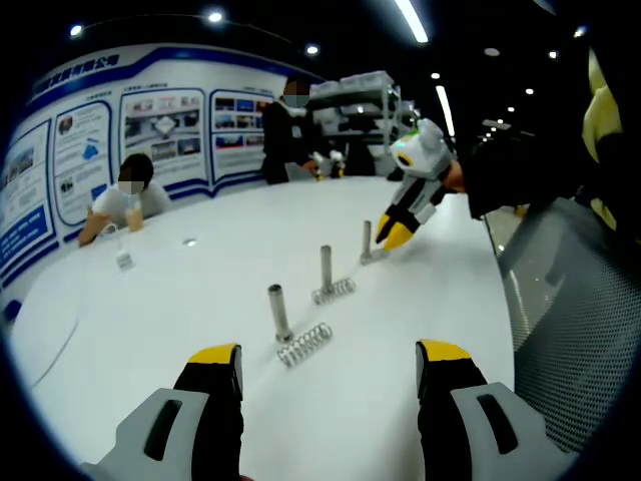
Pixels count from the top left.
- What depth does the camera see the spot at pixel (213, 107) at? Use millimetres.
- ~1748 millimetres.
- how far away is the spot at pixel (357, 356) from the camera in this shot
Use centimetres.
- ~16.5 centimetres.
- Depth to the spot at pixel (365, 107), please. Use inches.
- ~114.9 inches.
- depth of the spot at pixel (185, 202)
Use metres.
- ~1.857 metres.
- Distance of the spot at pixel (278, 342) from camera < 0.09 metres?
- No.
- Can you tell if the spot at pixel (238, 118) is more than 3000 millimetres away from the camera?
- No.
